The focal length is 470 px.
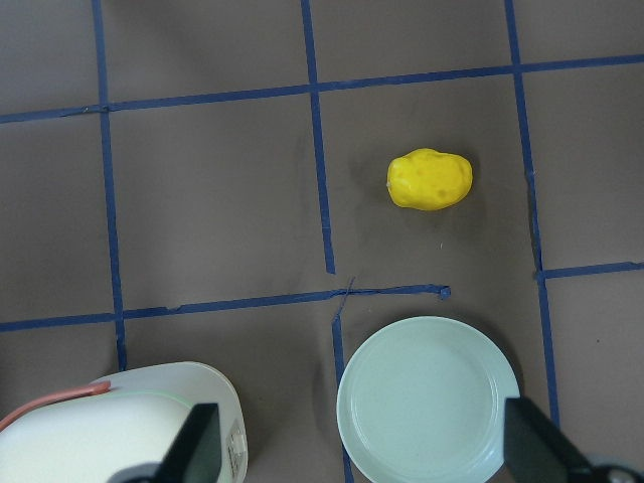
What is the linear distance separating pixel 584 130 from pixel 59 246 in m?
0.619

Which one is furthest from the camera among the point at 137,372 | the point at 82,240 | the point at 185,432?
the point at 82,240

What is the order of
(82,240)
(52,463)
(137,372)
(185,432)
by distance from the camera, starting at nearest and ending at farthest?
(185,432) < (52,463) < (137,372) < (82,240)

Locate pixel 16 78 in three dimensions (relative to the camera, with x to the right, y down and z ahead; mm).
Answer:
(-363, -186, 538)

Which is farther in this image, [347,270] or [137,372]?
[347,270]

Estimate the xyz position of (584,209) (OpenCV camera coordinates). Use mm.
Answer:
(295, -33, 535)

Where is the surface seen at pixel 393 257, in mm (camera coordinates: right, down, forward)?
(76, 21, 534)

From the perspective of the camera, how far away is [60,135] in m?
0.535

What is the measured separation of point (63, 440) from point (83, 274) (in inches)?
9.08

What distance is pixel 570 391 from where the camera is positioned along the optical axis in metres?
0.529

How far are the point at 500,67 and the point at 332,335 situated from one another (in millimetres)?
366

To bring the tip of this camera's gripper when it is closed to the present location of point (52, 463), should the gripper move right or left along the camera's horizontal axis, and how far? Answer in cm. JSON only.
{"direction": "left", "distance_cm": 21.5}

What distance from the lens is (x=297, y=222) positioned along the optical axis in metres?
0.535

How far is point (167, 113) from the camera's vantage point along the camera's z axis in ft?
1.763

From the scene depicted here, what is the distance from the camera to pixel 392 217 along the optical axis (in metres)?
0.535

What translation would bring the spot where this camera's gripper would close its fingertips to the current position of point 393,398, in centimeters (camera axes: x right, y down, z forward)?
(6.3, 11.9, 36.0)

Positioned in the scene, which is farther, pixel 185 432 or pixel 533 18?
pixel 533 18

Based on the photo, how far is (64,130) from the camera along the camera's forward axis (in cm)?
53.5

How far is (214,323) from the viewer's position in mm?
530

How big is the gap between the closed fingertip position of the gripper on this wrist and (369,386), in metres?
0.374

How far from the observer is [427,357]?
0.521 m

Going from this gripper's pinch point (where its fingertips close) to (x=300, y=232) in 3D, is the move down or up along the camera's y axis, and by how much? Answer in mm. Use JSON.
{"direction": "up", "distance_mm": 66}

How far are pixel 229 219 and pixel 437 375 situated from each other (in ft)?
0.964

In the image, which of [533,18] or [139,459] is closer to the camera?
[139,459]

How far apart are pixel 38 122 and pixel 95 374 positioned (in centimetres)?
29.8

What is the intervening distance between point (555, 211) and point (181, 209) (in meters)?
0.431

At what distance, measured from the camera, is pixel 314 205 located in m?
0.535
